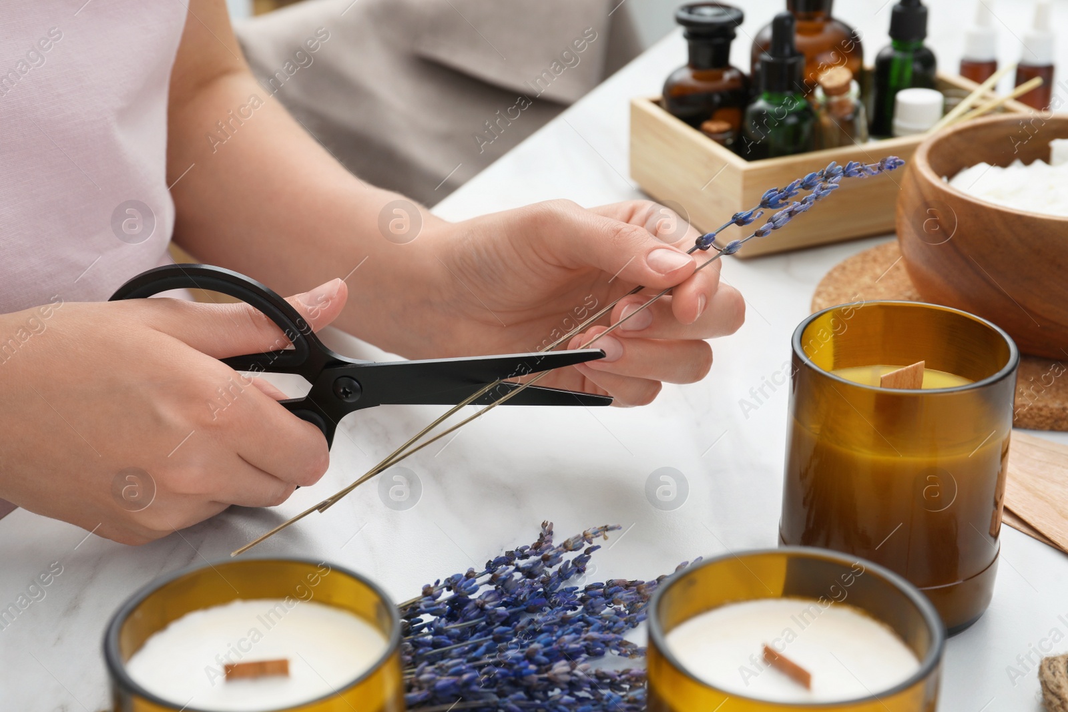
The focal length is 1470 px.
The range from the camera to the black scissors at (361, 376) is 51.9 cm.
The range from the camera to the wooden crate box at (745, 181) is 70.8 cm.
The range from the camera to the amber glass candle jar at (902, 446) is 45.1 cm.
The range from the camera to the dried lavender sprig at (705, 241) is 54.4 cm.
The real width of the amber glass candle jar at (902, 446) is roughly 7.2 cm.
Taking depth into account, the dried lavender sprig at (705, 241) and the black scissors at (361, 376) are 13.6 cm apart.
